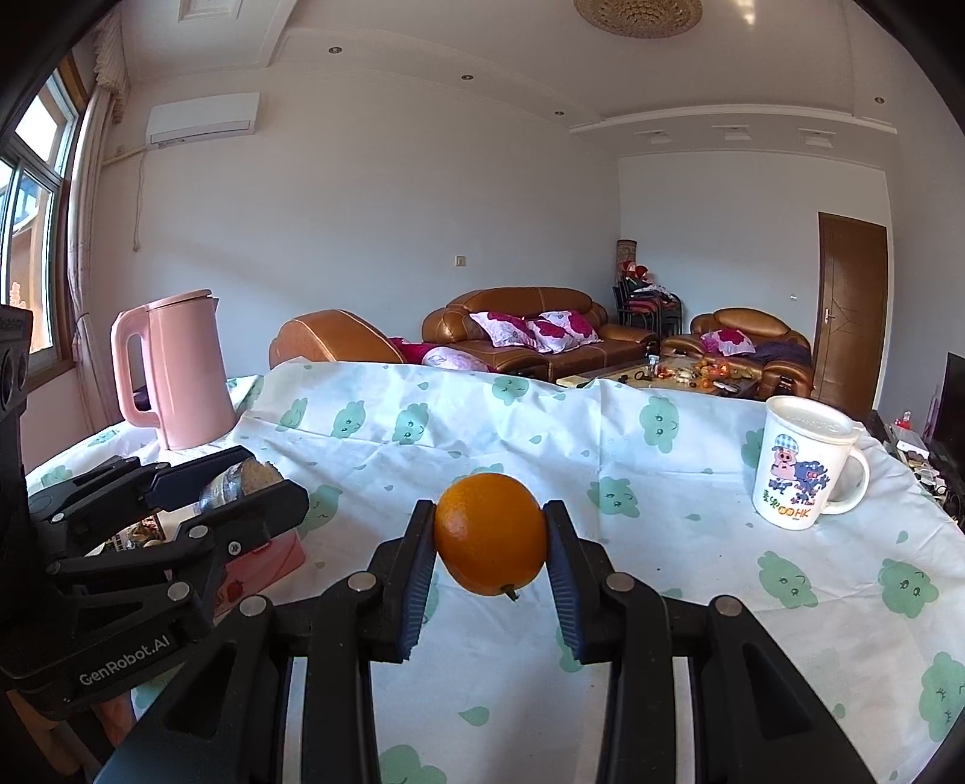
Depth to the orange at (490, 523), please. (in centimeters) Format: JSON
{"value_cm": 10.2}

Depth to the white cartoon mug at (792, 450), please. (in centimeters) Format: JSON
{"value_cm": 21.9}

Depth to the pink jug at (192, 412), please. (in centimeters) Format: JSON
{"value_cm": 39.8}

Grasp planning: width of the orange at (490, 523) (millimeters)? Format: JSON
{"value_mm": 34}

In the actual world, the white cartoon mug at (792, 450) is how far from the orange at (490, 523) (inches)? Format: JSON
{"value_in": 10.5}

